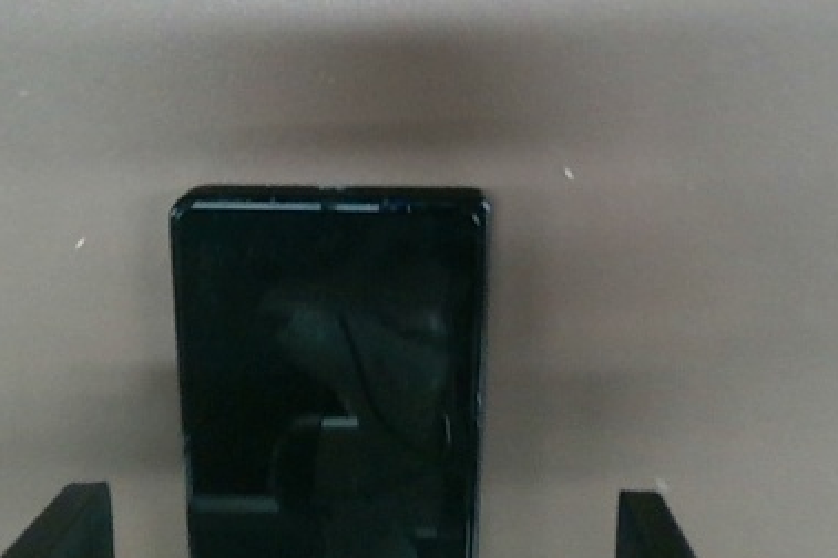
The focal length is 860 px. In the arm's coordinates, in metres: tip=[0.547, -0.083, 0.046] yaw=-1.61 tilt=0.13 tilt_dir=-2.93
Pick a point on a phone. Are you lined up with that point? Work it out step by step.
Phone: pixel (326, 300)
Spot straight below the gripper: (375, 433)
Error right in the picture ≈ -0.009 m
Error up in the picture ≈ 0.032 m
Picture right, in the arm's axes = (cos(yaw), sin(yaw)) = (cos(-1.61), sin(-1.61)) = (-0.039, -0.999)
Picture up, in the arm's axes = (-sin(yaw), cos(yaw)) = (0.999, -0.039)
Move = error right × picture right + error up × picture up = -0.009 × (-0.039, -0.999) + 0.032 × (0.999, -0.039) = (0.032, 0.008) m
Goal = tip + move = (0.547, -0.083) + (0.032, 0.008) = (0.579, -0.075) m
Length of the move = √(0.032² + 0.008²) = 0.033 m
Lined up (within 0.02 m)? 0.033 ≥ 0.02, so no
